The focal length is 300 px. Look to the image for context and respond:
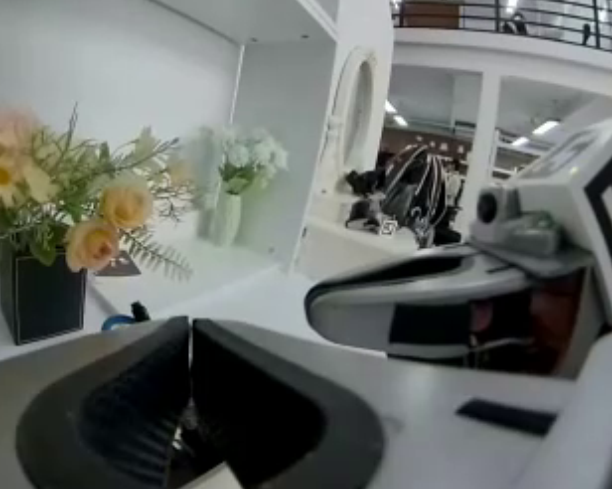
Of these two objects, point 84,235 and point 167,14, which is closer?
point 84,235

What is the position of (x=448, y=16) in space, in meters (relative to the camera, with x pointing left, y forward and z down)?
(-2.237, 3.567, -2.921)

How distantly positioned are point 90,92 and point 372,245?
1063 millimetres

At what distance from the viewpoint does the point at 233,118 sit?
67.5 cm

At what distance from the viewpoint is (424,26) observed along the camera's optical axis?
146.97 inches

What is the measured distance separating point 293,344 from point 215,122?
2.197ft

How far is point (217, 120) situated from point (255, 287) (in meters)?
0.40

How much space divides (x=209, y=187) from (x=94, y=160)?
55.1 cm

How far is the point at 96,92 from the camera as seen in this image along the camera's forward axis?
1.180ft

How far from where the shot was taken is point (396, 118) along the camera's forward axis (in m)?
5.89

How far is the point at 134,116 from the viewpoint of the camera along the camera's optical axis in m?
0.45

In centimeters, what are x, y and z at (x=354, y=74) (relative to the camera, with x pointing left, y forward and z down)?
(-27.4, 132.5, -77.4)

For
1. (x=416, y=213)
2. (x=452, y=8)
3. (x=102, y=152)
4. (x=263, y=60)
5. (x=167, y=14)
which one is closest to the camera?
(x=102, y=152)

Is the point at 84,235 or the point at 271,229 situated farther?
the point at 271,229

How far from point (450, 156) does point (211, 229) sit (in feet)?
19.66

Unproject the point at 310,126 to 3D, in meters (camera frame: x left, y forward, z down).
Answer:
(-0.020, 0.617, -0.245)

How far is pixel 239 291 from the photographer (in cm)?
55.4

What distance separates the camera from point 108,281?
396 mm

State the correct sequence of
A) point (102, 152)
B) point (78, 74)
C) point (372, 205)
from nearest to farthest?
point (102, 152) < point (78, 74) < point (372, 205)

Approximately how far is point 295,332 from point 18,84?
1.877 feet

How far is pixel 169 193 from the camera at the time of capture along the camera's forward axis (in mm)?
236

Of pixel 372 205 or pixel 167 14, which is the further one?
pixel 372 205

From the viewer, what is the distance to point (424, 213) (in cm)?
156.8
